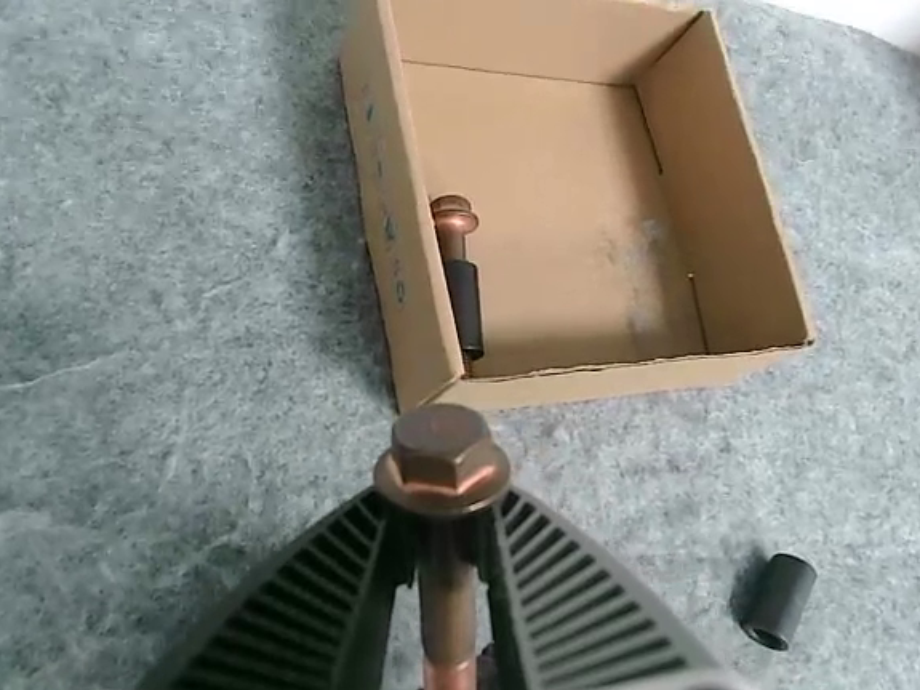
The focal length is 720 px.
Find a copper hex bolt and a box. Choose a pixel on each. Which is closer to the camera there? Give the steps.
Copper hex bolt: pixel (442, 471), depth: about 10.7 cm
Box: pixel (584, 120), depth: about 33.0 cm
Comparison: 10.7 < 33.0
Closer: copper hex bolt
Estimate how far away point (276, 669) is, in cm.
8.6
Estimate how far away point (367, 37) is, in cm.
25.3
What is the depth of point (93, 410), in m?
0.217
